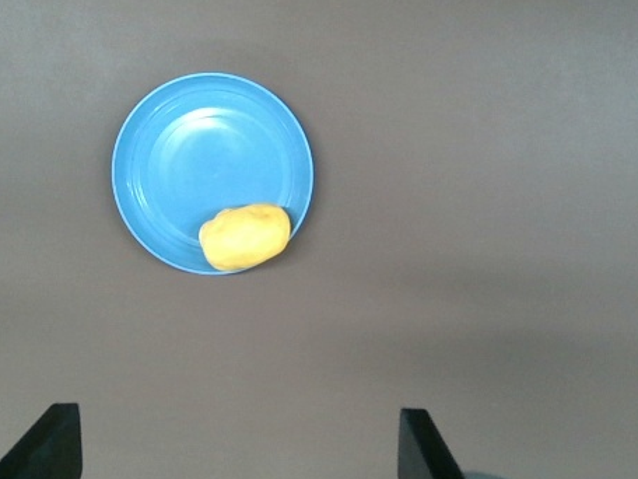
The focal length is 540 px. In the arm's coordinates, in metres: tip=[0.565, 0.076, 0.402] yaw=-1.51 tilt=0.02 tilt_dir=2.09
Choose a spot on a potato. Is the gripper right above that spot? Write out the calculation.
Potato: at (245, 237)
Going straight down, the gripper lands at: (271, 237)
Error right in the picture ≈ -0.025 m
Error up in the picture ≈ 0.002 m
Picture right, in the arm's axes = (cos(yaw), sin(yaw)) = (cos(-1.51), sin(-1.51)) = (0.061, -0.998)
Picture up, in the arm's axes = (-sin(yaw), cos(yaw)) = (0.998, 0.061)
Move = error right · picture right + error up · picture up = -0.025 · (0.061, -0.998) + 0.002 · (0.998, 0.061) = (0.000, 0.025) m
New position = tip + move = (0.565, 0.076) + (0.000, 0.025) = (0.565, 0.101) m
Length of the move = √(0.000² + 0.025²) = 0.025 m
Lined up (within 0.02 m)? 0.025 ≥ 0.02, so no
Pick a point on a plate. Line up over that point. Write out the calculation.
Plate: at (195, 163)
Going straight down, the gripper lands at: (271, 237)
Error right in the picture ≈ -0.078 m
Error up in the picture ≈ 0.071 m
Picture right, in the arm's axes = (cos(yaw), sin(yaw)) = (cos(-1.51), sin(-1.51)) = (0.061, -0.998)
Picture up, in the arm's axes = (-sin(yaw), cos(yaw)) = (0.998, 0.061)
Move = error right · picture right + error up · picture up = -0.078 · (0.061, -0.998) + 0.071 · (0.998, 0.061) = (0.066, 0.082) m
New position = tip + move = (0.565, 0.076) + (0.066, 0.082) = (0.631, 0.158) m
Length of the move = √(0.066² + 0.082²) = 0.105 m
Lined up to begin with (within 0.02 m)? 0.105 ≥ 0.02, so no
